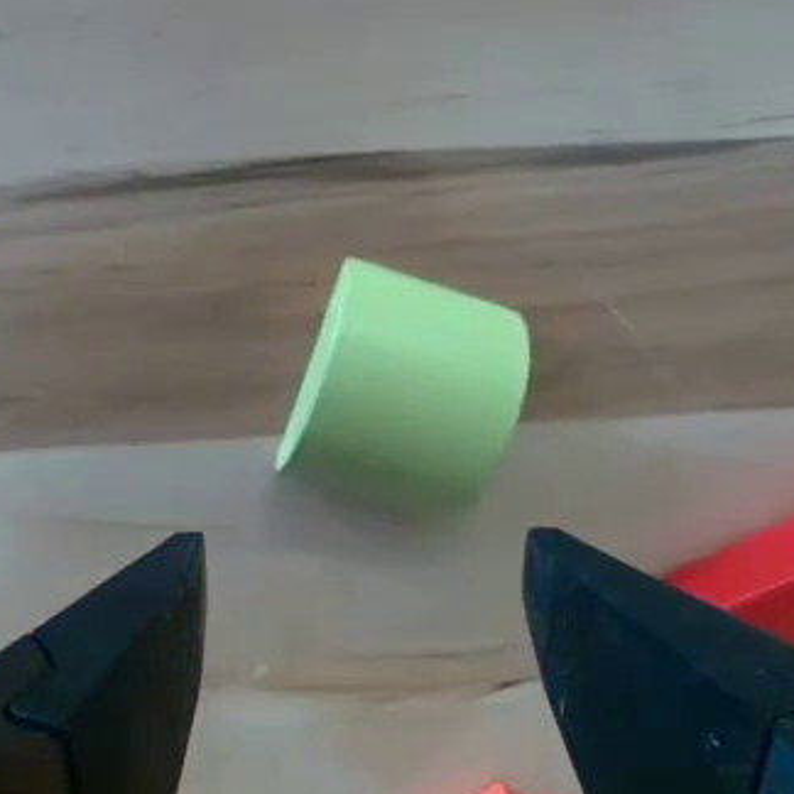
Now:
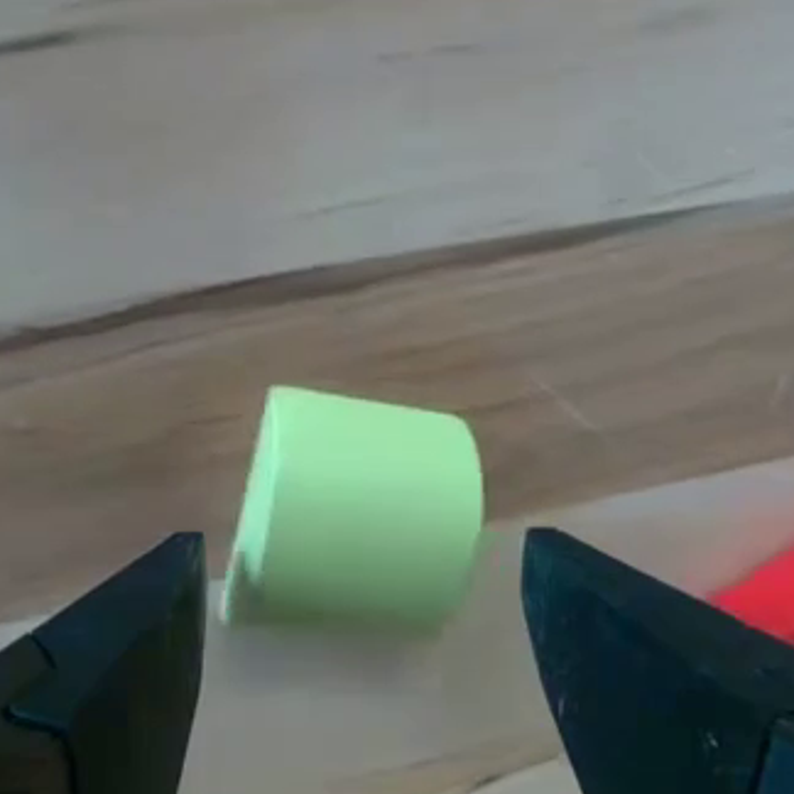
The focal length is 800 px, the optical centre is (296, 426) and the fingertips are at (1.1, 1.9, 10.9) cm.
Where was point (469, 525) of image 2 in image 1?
[506, 422]
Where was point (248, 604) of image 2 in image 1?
[299, 457]
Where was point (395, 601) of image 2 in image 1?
[431, 482]
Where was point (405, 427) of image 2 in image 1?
[463, 317]
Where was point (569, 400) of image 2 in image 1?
[625, 313]
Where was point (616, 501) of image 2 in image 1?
[658, 423]
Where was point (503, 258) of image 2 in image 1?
[574, 165]
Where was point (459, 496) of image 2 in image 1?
[502, 392]
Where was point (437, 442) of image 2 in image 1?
[491, 336]
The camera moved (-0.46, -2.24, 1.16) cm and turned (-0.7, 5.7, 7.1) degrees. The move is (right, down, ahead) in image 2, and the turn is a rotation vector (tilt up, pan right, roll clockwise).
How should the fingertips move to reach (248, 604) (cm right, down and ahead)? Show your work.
In image 1: (299, 457)
Lens distortion: small
Corrected for the turn = (299, 457) rotated by (0.7, -5.7, -7.1) degrees = (223, 452)
Disparity in y = 452 - 604 = -152 px
Pixels from centre = 452 - 426 = 26 px
Depth = (focal length * move down - pixels from centre * move ahead) / disparity = (800 * (-2.24) - 26 * 1.16) / (-152) = (-1792 - 30.16) / (-152) = -1822.16 / (-152) = 12.0 cm
Right of the camera = (x - centre x) * depth / focal length = (248 - 296) * 12.0 / 800 = -0.7 cm
Down from the camera = (y - centre y) * depth / focal length = (604 - 426) * 12.0 / 800 = 2.7 cm
Offset = (right, down, depth) - fingertips = (-0.7, 2.7, 12.0) - (1.1, 1.9, 10.9) = (-1.8, 0.8, 1.1) cm
Is that point where the fingertips would close? maybe
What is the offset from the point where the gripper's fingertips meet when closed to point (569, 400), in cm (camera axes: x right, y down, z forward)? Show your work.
In image 1: (625, 313)
Lens distortion: small
Corrected for the turn = (625, 313) rotated by (0.7, -5.7, -7.1) degrees = (520, 273)
Disparity in y = 273 - 400 = -127 px
Pixels from centre = 273 - 426 = -153 px
Depth = (focal length * move down - pixels from centre * move ahead) / disparity = (800 * (-2.24) - (-153) * 1.16) / (-127) = (-1792 - (-177.48)) / (-127) = -1614.52 / (-127) = 12.7 cm
Right of the camera = (x - centre x) * depth / focal length = (569 - 296) * 12.7 / 800 = 4.3 cm
Down from the camera = (y - centre y) * depth / focal length = (400 - 426) * 12.7 / 800 = -0.4 cm
Offset = (right, down, depth) - fingertips = (4.3, -0.4, 12.7) - (1.1, 1.9, 10.9) = (3.2, -2.3, 1.8) cm
Is that point where the fingertips would close? no
